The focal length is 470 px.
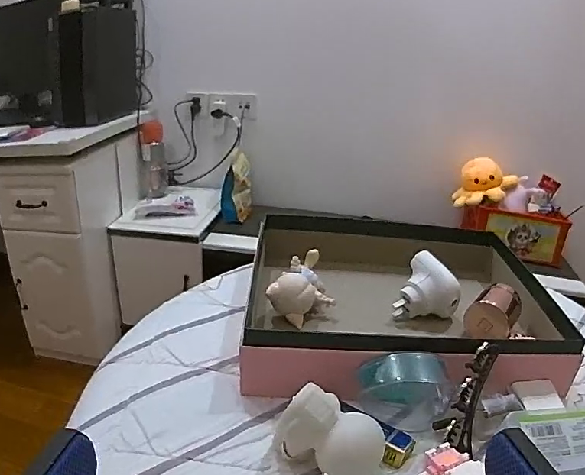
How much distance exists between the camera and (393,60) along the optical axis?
1.427m

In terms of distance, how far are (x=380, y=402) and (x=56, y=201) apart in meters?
1.109

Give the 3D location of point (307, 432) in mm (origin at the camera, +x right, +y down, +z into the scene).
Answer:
(9, 116, 264)

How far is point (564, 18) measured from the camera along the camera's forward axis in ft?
4.169

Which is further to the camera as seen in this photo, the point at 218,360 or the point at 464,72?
the point at 464,72

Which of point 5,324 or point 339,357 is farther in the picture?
point 5,324

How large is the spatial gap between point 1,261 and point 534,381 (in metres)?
2.226

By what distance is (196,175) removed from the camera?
64.79 inches

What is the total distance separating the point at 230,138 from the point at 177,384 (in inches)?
52.32

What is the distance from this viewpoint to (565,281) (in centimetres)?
127.0

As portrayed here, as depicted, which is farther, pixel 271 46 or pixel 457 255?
pixel 271 46

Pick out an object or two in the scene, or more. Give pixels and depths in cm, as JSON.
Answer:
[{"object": "white plug adapter", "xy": [424, 295], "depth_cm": 43.2}, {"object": "white gourd-shaped toy", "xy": [333, 436], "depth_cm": 26.2}, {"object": "copper cup", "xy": [493, 314], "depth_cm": 39.5}]

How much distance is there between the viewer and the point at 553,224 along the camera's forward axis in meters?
1.317

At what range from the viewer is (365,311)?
0.457 m

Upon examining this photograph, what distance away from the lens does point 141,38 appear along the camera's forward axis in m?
1.493

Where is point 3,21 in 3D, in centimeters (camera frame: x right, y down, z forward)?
(-103.4, -82.9, 135.4)

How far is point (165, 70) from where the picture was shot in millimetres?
1534

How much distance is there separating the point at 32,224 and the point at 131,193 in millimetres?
374
